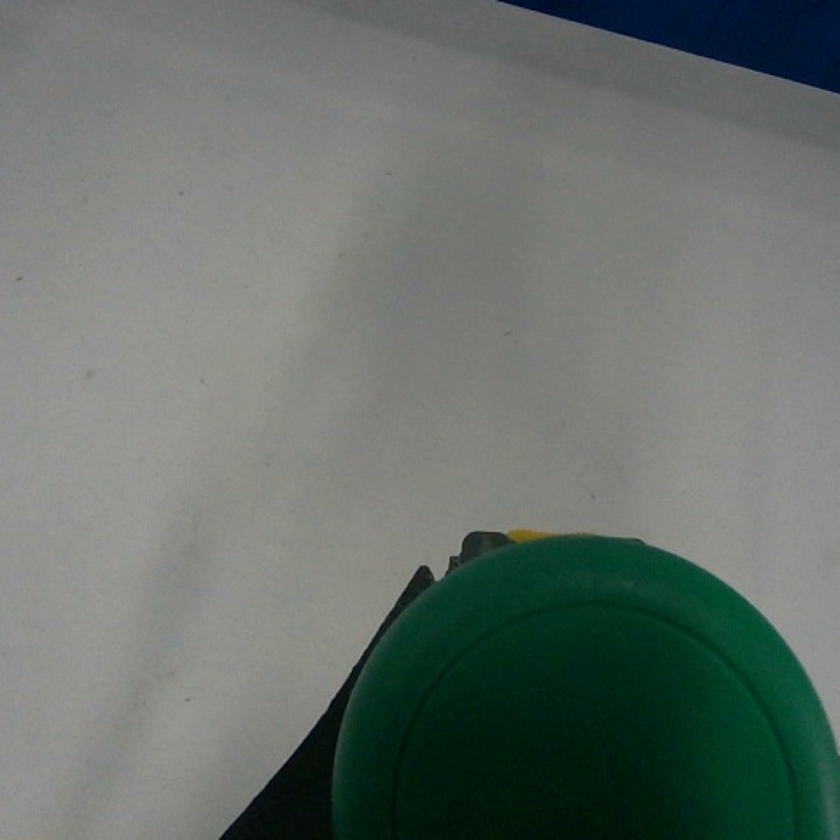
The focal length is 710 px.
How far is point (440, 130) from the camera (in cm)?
27.6
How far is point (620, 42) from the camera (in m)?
0.313
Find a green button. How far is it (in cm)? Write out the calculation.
Location: (588, 700)
Endpoints: (352, 686), (812, 686)
Apparent span = 812 - 352 = 460 px
Real span: about 4.2 cm
Distance from the camera = focal length * real span / apparent span = 710 * 4.2 / 460 = 6.5 cm
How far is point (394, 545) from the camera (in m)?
0.206
